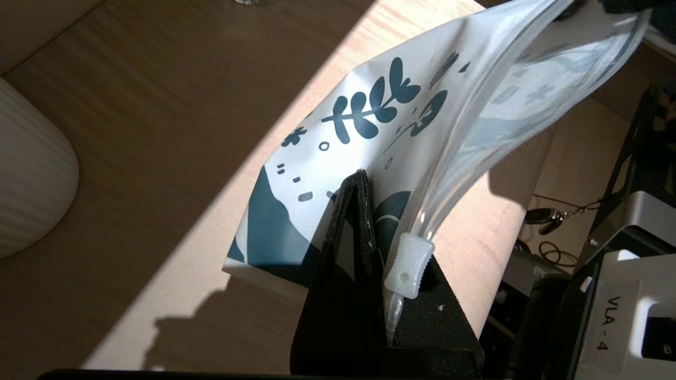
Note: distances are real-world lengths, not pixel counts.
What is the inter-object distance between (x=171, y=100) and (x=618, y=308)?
463 millimetres

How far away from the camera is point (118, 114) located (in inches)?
8.45

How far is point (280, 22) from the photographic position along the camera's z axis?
0.884 ft

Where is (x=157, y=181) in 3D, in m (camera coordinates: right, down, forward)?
(-0.111, -0.007, 0.208)

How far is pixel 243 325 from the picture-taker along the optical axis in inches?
7.71

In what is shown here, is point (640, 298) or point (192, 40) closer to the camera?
point (192, 40)

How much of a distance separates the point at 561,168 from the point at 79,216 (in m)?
1.359

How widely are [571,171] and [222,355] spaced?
133.8 centimetres

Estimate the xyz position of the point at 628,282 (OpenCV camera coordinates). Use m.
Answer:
(0.306, 0.095, 0.365)

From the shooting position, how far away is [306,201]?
0.132 m

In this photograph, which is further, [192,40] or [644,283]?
[644,283]

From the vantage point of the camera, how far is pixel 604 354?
13.64 inches

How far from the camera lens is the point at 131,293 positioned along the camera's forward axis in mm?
185

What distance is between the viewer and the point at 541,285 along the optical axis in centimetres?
51.0

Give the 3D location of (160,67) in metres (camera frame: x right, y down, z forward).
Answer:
(-0.122, -0.085, 0.232)

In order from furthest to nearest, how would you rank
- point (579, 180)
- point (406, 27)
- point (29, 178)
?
point (579, 180), point (406, 27), point (29, 178)

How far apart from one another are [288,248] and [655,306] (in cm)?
40.6

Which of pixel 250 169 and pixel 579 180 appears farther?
pixel 579 180

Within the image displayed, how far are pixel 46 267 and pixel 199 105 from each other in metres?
0.126

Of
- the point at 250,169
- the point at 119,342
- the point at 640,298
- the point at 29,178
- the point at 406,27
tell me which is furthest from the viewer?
the point at 640,298

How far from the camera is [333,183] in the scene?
0.433ft

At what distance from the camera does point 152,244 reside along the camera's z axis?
0.643 ft

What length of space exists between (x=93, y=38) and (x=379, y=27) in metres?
0.212
